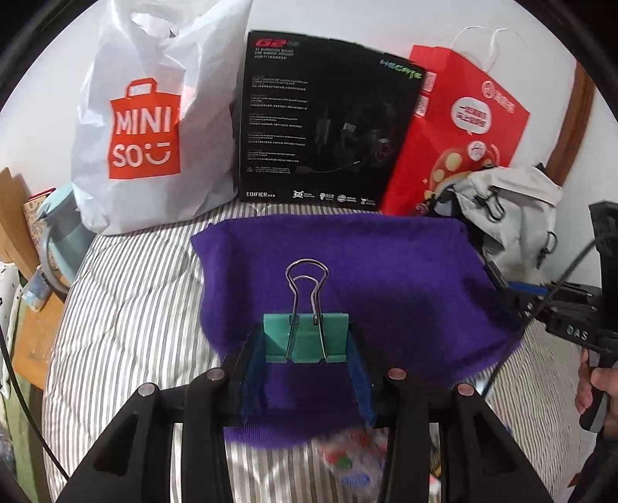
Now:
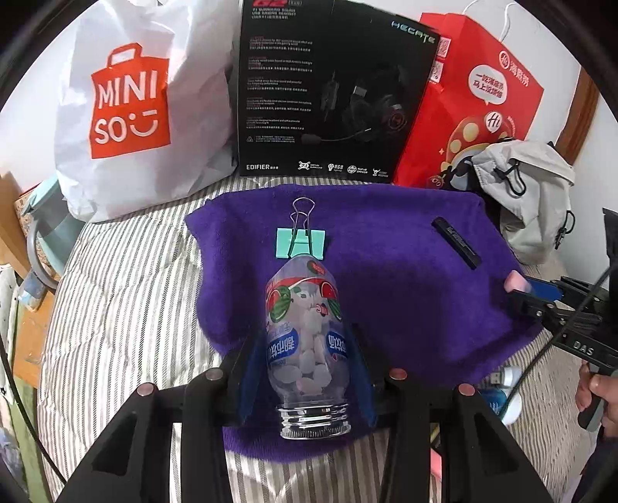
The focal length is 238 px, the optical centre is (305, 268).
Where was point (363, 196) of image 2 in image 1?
[348, 224]
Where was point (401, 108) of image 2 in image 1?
[388, 142]
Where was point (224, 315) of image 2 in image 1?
[224, 323]
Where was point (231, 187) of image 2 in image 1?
[232, 212]
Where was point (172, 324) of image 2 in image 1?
[177, 330]
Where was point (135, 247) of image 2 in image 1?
[145, 261]
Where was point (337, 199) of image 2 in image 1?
[325, 227]
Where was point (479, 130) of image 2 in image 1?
[462, 159]
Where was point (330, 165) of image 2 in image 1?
[322, 194]
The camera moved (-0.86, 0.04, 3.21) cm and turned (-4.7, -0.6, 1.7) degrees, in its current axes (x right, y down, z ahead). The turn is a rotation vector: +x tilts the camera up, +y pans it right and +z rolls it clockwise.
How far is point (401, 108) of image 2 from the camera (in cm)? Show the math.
Same point in image 1: (388, 142)
Lens distortion: too large to triangulate
Estimated depth ≈ 21.6 cm
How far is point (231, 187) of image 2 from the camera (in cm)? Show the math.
Same point in image 1: (232, 212)
Lens distortion: too large to triangulate
Estimated depth ≈ 26.9 cm
